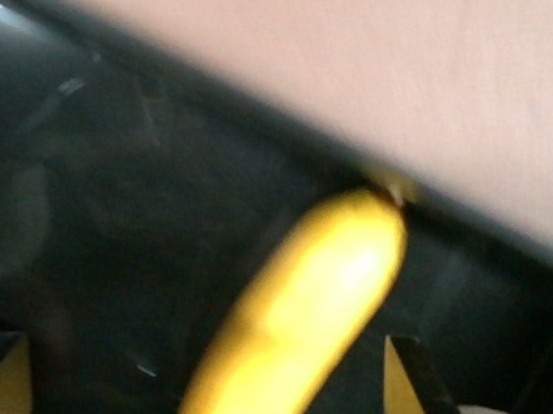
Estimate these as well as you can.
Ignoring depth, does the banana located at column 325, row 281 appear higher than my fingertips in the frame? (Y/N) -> Y
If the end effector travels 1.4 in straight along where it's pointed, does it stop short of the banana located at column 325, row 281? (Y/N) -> Y
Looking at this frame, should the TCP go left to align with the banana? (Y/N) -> N
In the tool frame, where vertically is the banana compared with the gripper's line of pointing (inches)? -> 0.4 up
